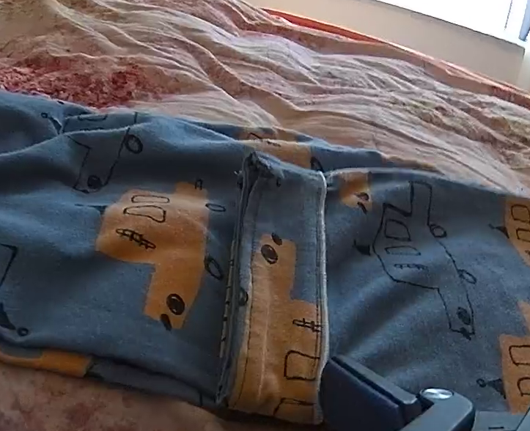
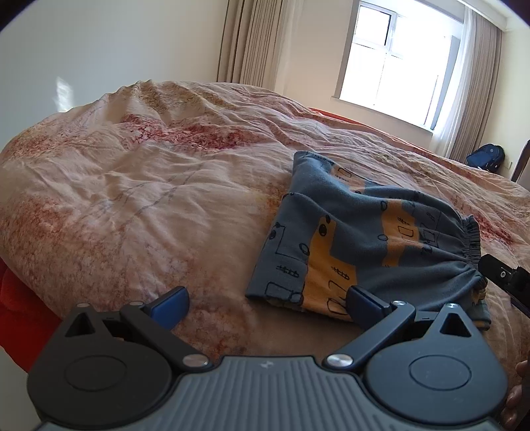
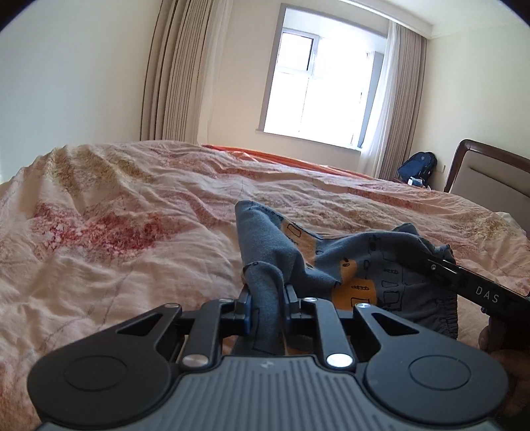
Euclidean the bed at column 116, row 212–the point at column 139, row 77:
249.6 centimetres
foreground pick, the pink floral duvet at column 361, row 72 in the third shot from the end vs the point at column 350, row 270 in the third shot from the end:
the point at column 350, row 270 in the third shot from the end
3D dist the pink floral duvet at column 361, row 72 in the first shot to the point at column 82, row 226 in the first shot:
46.2 centimetres
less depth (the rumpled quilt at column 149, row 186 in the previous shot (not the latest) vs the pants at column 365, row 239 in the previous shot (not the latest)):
the pants
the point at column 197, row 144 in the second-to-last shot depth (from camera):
33.5 centimetres
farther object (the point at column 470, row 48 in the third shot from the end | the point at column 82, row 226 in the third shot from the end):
the point at column 470, row 48 in the third shot from the end
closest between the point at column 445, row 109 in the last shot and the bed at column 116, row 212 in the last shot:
the bed at column 116, row 212 in the last shot
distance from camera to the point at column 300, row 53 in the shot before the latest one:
217.7 centimetres
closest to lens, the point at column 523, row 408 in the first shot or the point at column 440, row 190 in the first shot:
the point at column 523, row 408 in the first shot
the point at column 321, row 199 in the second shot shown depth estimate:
19.5 centimetres
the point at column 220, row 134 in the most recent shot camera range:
257.8 centimetres
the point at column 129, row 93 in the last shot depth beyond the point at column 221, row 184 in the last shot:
136.1 centimetres
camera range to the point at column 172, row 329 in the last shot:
7.8 centimetres
